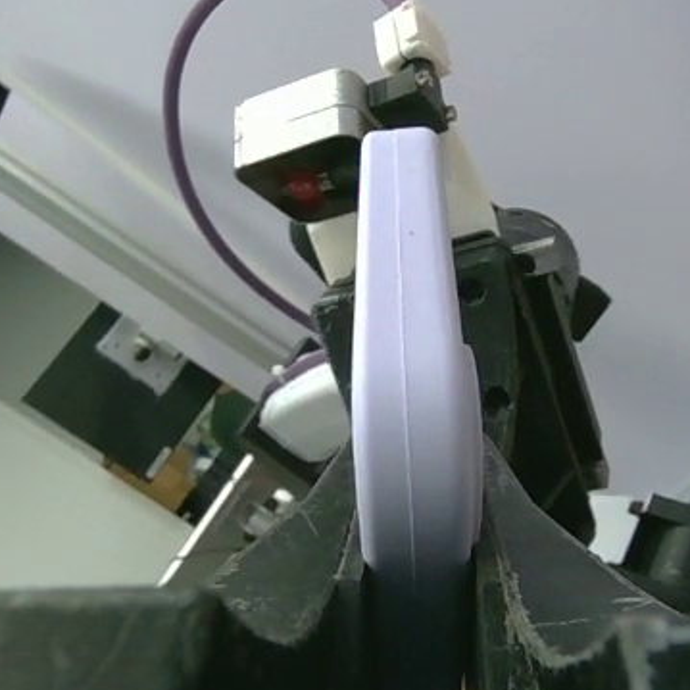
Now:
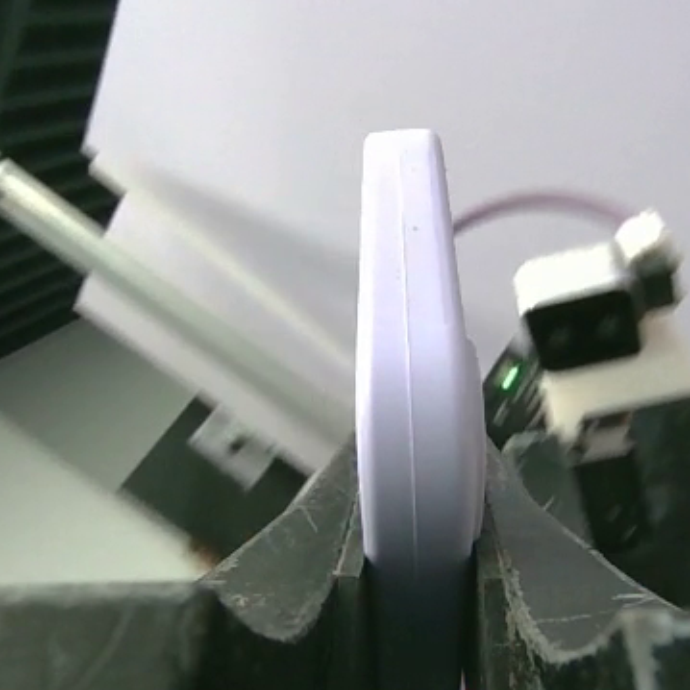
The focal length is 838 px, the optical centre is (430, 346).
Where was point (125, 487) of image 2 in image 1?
[26, 401]
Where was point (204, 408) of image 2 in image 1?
[108, 318]
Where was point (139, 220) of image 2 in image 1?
[26, 118]
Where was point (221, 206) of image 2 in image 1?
[114, 103]
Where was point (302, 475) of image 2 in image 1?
[215, 385]
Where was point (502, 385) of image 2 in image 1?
hidden
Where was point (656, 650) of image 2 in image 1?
on the gripper
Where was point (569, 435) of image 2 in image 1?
hidden
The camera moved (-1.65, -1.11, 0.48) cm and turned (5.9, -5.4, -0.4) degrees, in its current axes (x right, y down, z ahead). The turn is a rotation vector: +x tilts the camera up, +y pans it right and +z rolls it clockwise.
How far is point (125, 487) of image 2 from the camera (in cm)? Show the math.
Same point in image 1: (26, 401)
Lens distortion: small
Corrected for the turn = (26, 401) rotated by (-5.9, 5.4, 0.4) degrees = (115, 482)
Shift in x = 115 - 125 = -10 px
Pixels from centre = 115 - 430 = -315 px
Depth = (focal length × move right - pixels from centre × move ahead) / shift = (838 × (-1.65) - (-315) × 0.48) / (-10) = (-1382.7 - (-151.2)) / (-10) = -1231.5 / (-10) = 123.2 cm
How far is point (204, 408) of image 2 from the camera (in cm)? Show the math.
Same point in image 1: (108, 318)
Lens distortion: small
Corrected for the turn = (108, 318) rotated by (-5.9, 5.4, 0.4) degrees = (195, 402)
Shift in x = 195 - 204 = -9 px, too small to triangulate
Estimated depth ≈ 129.7 cm
